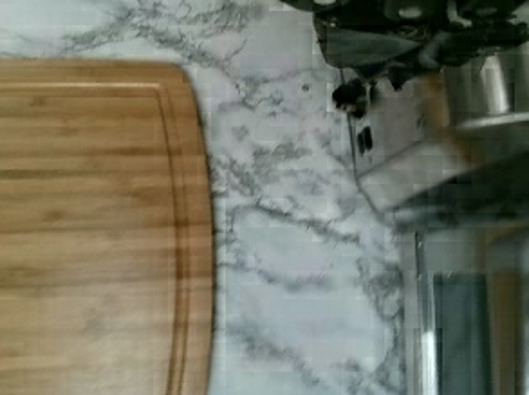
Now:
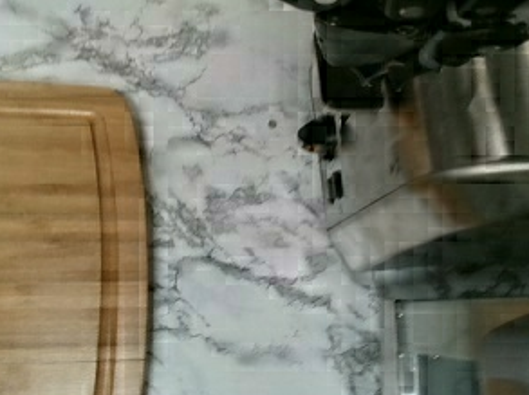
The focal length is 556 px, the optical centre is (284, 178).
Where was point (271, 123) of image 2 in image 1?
[304, 87]
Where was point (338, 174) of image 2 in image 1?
[367, 129]
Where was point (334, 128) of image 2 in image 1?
[364, 91]
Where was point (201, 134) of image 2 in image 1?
[245, 99]
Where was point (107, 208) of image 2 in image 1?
[176, 165]
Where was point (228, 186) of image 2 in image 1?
[270, 144]
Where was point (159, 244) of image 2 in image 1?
[217, 195]
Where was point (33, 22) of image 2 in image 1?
[96, 5]
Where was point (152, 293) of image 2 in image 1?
[214, 235]
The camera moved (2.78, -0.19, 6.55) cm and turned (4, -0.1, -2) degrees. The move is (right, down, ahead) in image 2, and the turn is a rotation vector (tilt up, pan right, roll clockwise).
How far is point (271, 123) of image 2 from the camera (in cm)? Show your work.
Same point in image 1: (304, 87)
Lens distortion: small
With the camera's turn undone = (304, 87) rotated by (-4, 0.1, 2) degrees = (307, 127)
Disparity in x = 307 - 271 = 36 px
Pixels from centre = 307 - 284 = 23 px
Depth = (focal length * move right - pixels from centre * move ahead) / disparity = (556 * 2.78 - 23 * 6.55) / 36 = (1545.68 - 150.65) / 36 = 1395.03 / 36 = 38.8 cm
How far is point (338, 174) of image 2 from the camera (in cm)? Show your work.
Same point in image 1: (367, 129)
Lens distortion: small
With the camera's turn undone = (367, 129) rotated by (-4, 0.1, 2) degrees = (369, 171)
Disparity in x = 369 - 338 = 31 px
Pixels from centre = 369 - 284 = 85 px
Depth = (focal length * move right - pixels from centre * move ahead) / disparity = (556 * 2.78 - 85 * 6.55) / 31 = (1545.68 - 556.75) / 31 = 988.93 / 31 = 31.9 cm
